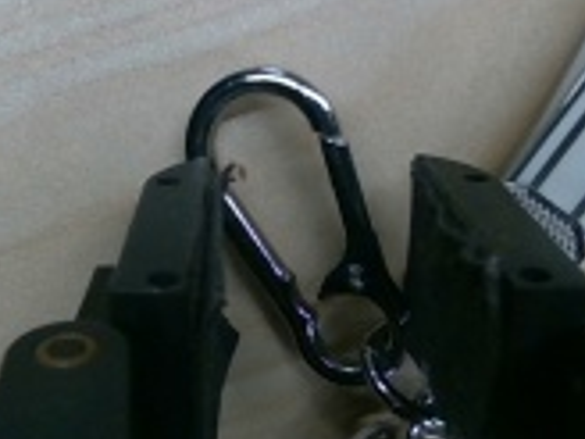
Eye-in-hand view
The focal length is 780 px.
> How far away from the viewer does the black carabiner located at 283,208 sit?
112 mm
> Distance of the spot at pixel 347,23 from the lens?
112 mm
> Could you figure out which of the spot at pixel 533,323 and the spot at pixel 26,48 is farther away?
The spot at pixel 26,48
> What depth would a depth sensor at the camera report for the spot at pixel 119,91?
107 mm
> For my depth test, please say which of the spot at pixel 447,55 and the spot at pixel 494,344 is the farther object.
The spot at pixel 447,55
